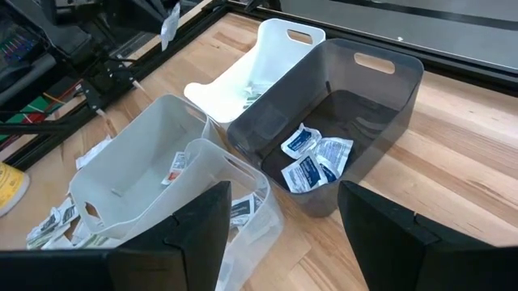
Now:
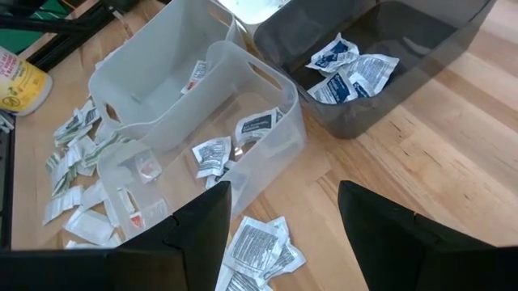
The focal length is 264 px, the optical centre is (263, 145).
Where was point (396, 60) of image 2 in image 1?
[351, 142]
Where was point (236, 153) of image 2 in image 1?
hidden
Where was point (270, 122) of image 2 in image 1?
[249, 207]
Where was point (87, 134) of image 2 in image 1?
[63, 234]
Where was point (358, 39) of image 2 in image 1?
[318, 124]
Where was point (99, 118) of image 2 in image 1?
[78, 216]
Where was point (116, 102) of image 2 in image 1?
[97, 200]
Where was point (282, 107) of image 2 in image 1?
[258, 191]
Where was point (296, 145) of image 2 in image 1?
[275, 229]
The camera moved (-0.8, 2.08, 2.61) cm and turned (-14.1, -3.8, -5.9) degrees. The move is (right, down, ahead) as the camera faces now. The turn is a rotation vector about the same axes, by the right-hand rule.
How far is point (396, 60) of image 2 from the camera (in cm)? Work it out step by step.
In image 1: (351, 142)
Lens distortion: small
With the camera's turn undone = (351, 142) rotated by (14.1, 3.8, 5.9) degrees = (377, 85)
Parallax in y = 85 - 60 = 25 px
Pixels from centre = 85 - 145 = -60 px
Depth = (focal length * move down - pixels from centre * move ahead) / parallax = (264 * 2.08 - (-60) * 2.61) / 25 = (549.12 - (-156.6)) / 25 = 705.72 / 25 = 28.2 cm
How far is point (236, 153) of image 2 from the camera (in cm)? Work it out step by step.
In image 1: hidden, so can't triangulate
Depth by eye ≈ 30.9 cm
